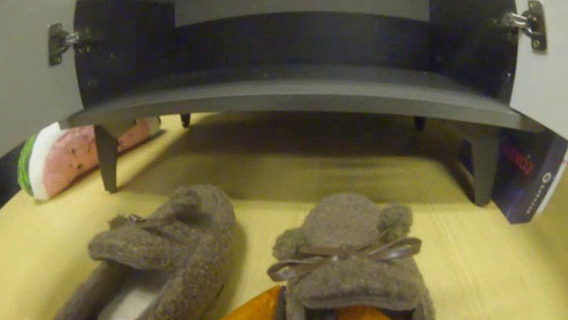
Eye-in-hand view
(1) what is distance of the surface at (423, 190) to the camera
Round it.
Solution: Roughly 26 cm.
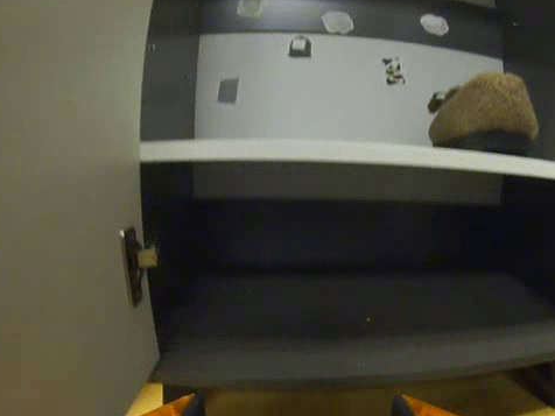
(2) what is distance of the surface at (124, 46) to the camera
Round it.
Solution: Roughly 22 cm.
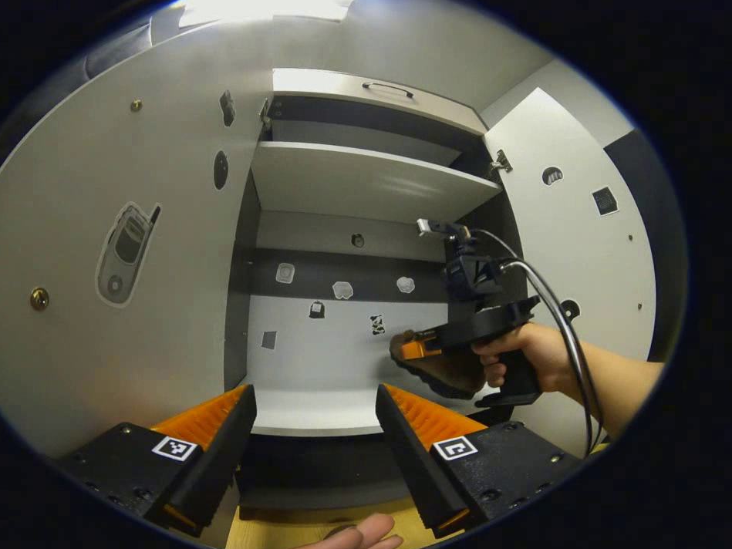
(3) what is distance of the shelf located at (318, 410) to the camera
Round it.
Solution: Roughly 31 cm.
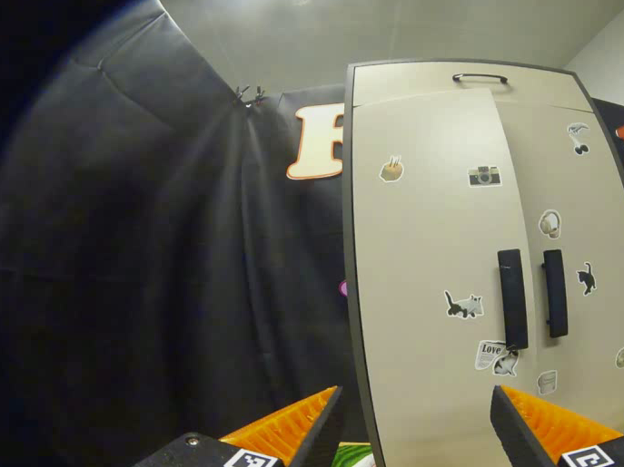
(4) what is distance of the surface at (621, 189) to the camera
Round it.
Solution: Roughly 29 cm.
